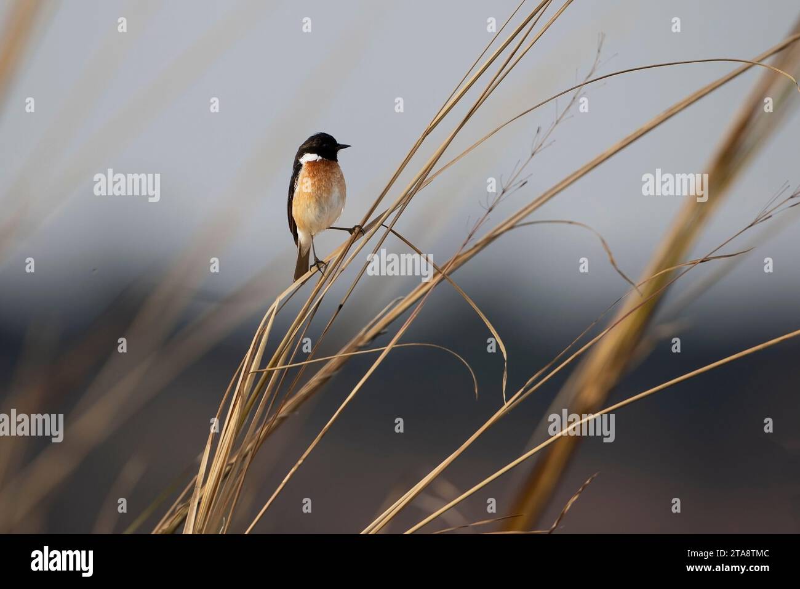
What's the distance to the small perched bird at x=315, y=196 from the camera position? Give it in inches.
35.9 inches
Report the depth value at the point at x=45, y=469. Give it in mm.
610 millimetres
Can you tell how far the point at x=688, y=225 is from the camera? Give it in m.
0.569 metres
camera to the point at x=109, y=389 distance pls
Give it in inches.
25.5 inches
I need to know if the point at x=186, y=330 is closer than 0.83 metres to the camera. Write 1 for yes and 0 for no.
1
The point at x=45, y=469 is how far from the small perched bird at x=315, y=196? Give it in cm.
37.1 centimetres
